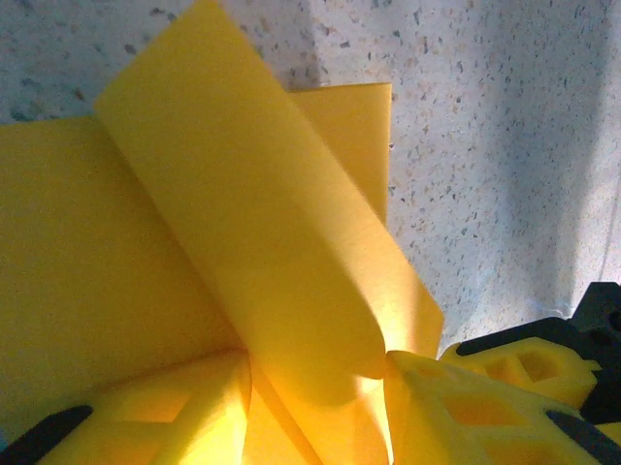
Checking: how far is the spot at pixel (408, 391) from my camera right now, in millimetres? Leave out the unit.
70
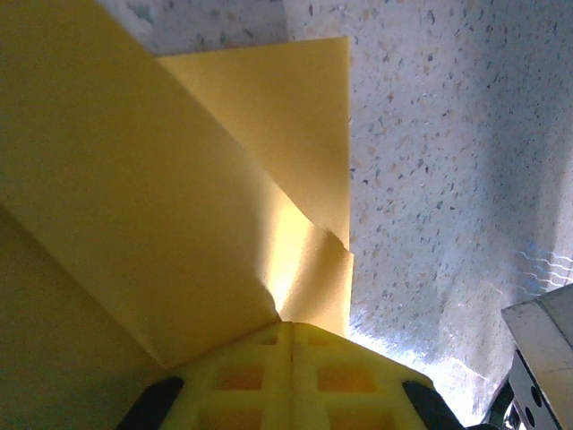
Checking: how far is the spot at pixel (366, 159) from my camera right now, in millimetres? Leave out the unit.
96
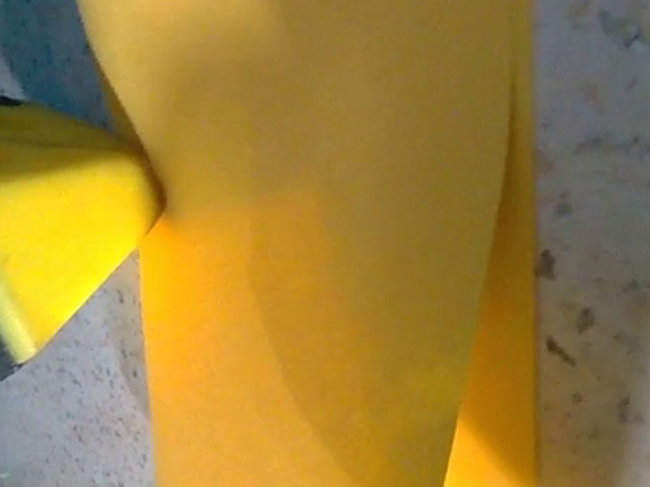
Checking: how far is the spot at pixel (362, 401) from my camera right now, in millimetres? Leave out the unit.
107
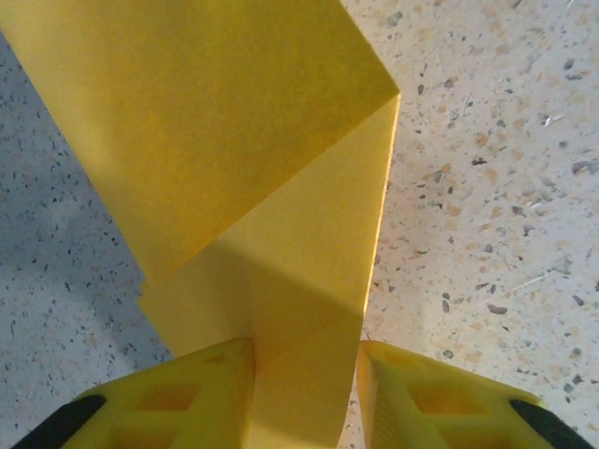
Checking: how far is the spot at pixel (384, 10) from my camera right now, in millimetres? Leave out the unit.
93
